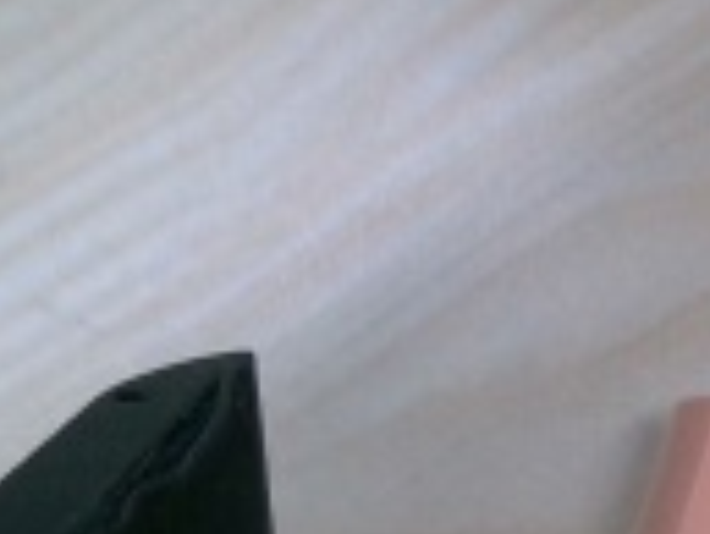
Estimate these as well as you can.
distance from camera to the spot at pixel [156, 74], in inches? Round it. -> Approx. 7 in.
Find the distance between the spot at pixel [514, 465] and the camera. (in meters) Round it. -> Approx. 0.15 m.
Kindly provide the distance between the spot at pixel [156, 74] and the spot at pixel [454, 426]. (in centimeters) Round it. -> Approx. 6 cm.
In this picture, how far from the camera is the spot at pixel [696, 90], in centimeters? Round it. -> Approx. 16 cm.
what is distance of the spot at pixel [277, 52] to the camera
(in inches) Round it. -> Approx. 7 in.
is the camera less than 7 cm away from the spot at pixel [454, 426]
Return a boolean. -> False
